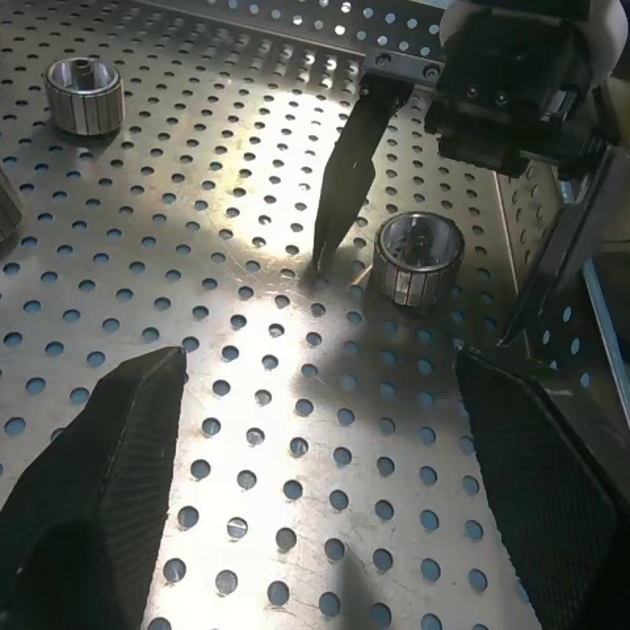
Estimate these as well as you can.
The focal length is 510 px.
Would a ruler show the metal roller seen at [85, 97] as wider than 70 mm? no
